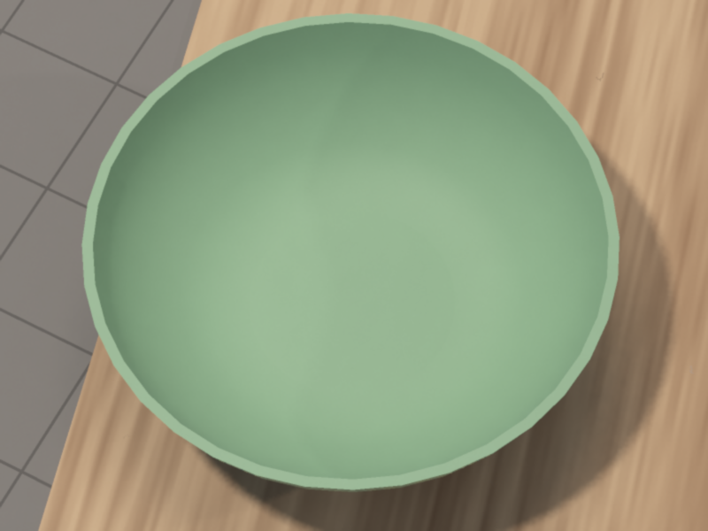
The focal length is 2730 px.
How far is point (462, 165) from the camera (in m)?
0.80
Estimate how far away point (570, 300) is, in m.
0.77
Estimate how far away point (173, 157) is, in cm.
79.2
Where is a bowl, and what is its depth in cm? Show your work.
Pixel: (350, 251)
Edge pixels: (83, 237), (618, 268)
Span in the image = √((618 - 83)² + (268 - 237)²) = 536 px
Physical span ≈ 14.9 cm
Depth = focal length · physical span / span in the image = 2730 · 14.9 / 536 = 75.9 cm
